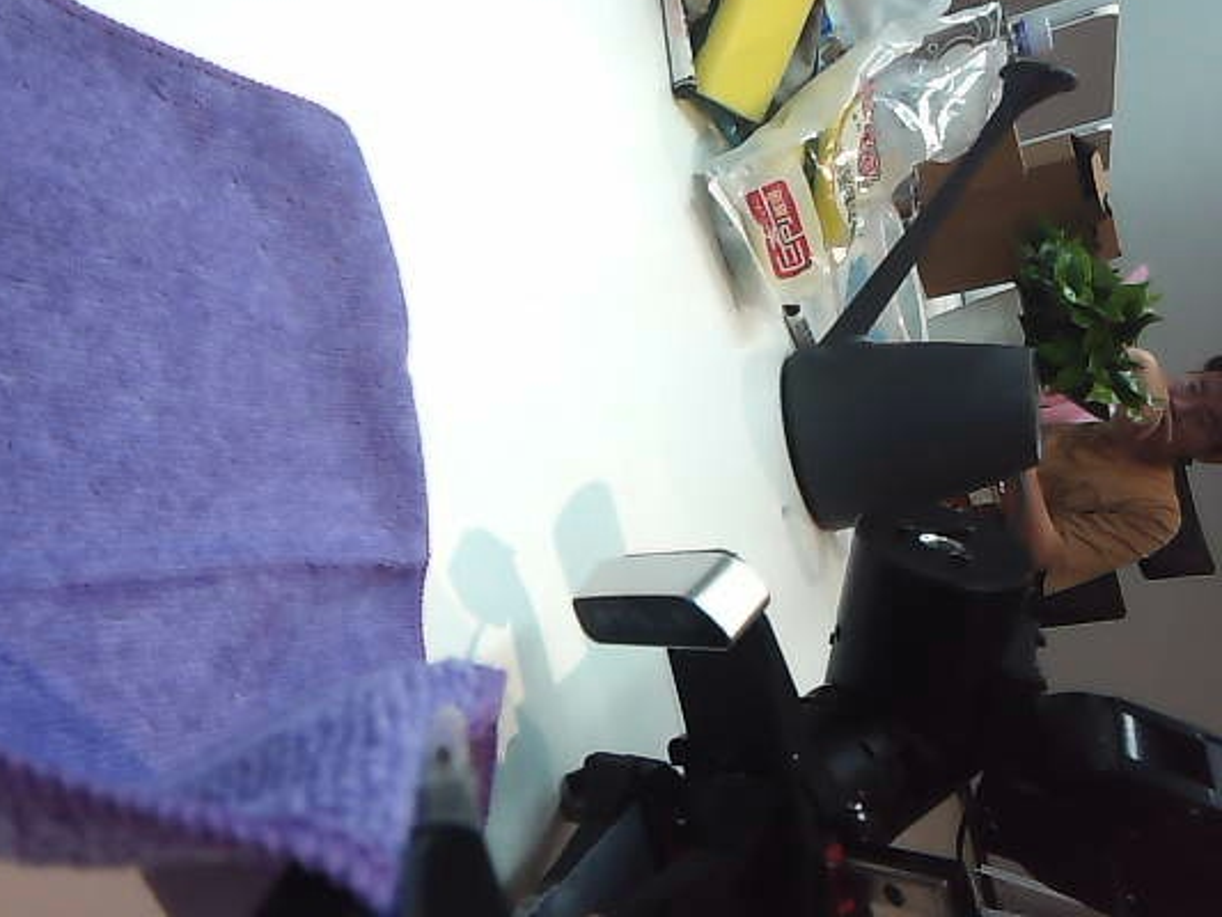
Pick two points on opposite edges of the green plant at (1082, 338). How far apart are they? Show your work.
Actual span ≈ 18.8 cm
Endpoints: (1076, 399), (1092, 254)
Apparent span = sqrt((1092 - 1076)^2 + (399 - 254)^2) = 146 px
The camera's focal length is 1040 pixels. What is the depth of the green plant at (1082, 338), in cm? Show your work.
Depth = focal length * actual span / apparent span = 1040 * 18.8 / 146 = 133.9 cm
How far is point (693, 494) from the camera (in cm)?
60.1
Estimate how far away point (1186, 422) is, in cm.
206.7
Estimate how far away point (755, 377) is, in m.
0.747
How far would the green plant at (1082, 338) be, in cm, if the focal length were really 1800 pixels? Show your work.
Depth = focal length * actual span / apparent span = 1800 * 18.8 / 146 = 231.8 cm
